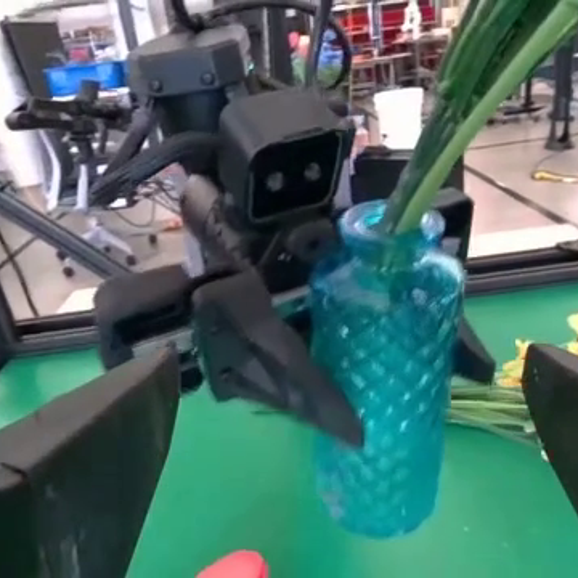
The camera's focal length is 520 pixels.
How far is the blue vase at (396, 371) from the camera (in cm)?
18.0
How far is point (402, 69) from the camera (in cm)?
522.3
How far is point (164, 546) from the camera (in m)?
0.343
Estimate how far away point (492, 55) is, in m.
0.115
